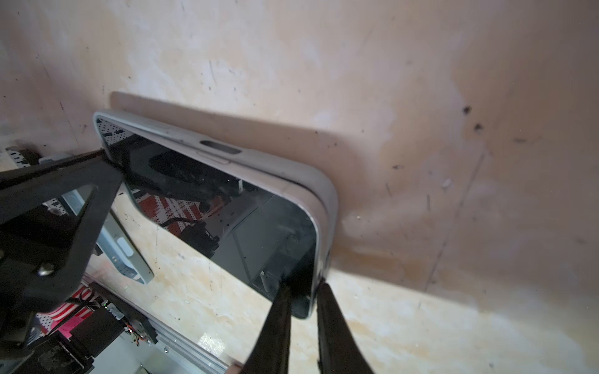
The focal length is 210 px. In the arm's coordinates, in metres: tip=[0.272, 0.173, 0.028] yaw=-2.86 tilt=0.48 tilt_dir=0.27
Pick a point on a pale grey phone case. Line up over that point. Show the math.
Pale grey phone case: at (292, 175)
Spot straight below the gripper: (303, 298)
Gap right in the image ≈ -0.007 m
Gap up in the image ≈ 0.054 m
Image right, in the arm's axes = (cos(yaw), sin(yaw)) = (cos(-2.86), sin(-2.86)) = (-0.961, -0.278)
Image up, in the arm's axes = (-sin(yaw), cos(yaw)) = (0.278, -0.961)
Move = gap right × image right + gap up × image up = -0.007 × (-0.961, -0.278) + 0.054 × (0.278, -0.961) = (0.022, -0.050) m
Target = tip + move = (0.272, 0.173) + (0.022, -0.050) = (0.294, 0.123) m
Length of the move = √(0.022² + (-0.050)²) = 0.055 m
Lined up before moving (within 0.02 m)? 0.055 ≥ 0.02, so no
